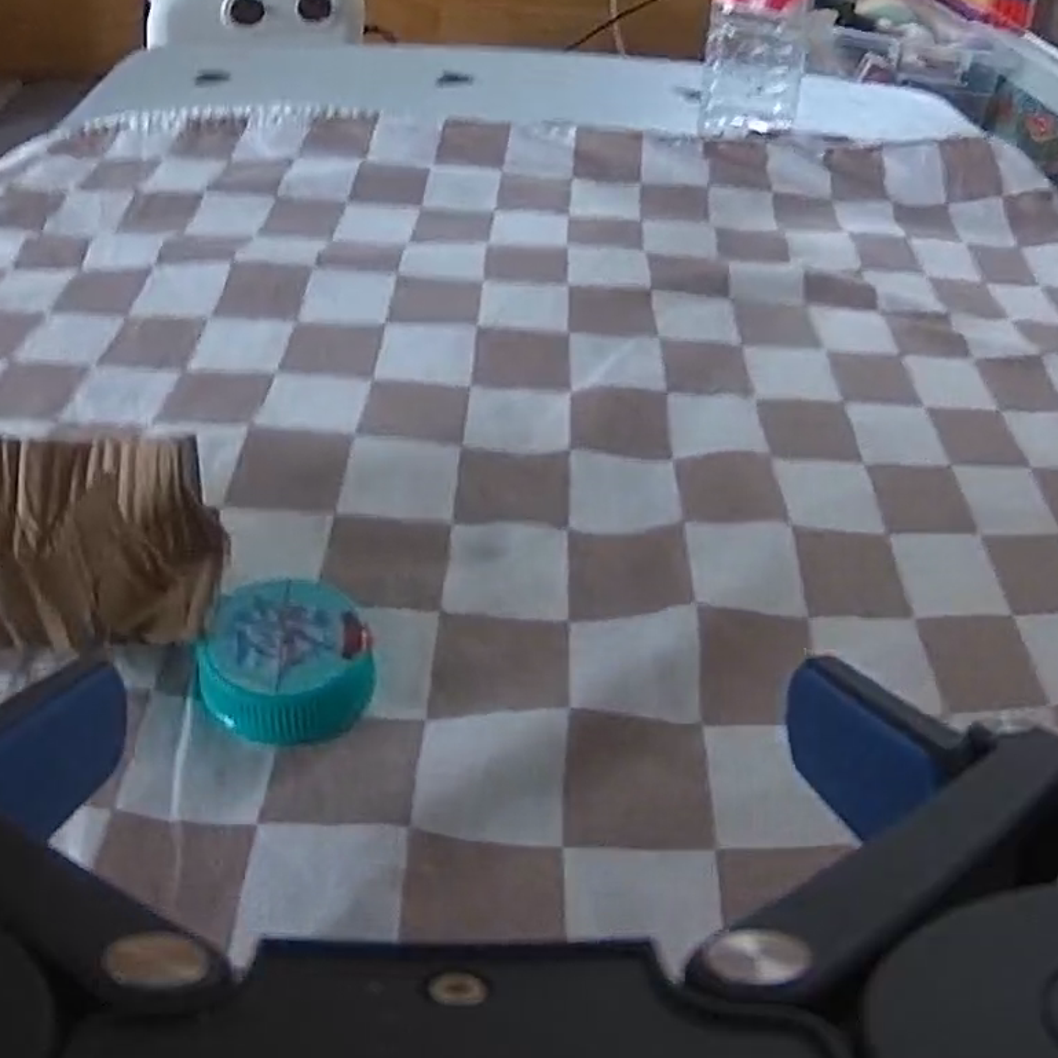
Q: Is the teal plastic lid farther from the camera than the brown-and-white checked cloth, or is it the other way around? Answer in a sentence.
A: Of the two, the teal plastic lid and the brown-and-white checked cloth, the farther is the brown-and-white checked cloth.
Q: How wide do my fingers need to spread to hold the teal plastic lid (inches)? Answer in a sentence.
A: The width of the teal plastic lid is 1.8 inches.
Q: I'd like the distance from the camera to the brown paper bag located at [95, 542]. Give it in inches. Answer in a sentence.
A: The camera sees the brown paper bag located at [95, 542] at a depth of 10.1 inches.
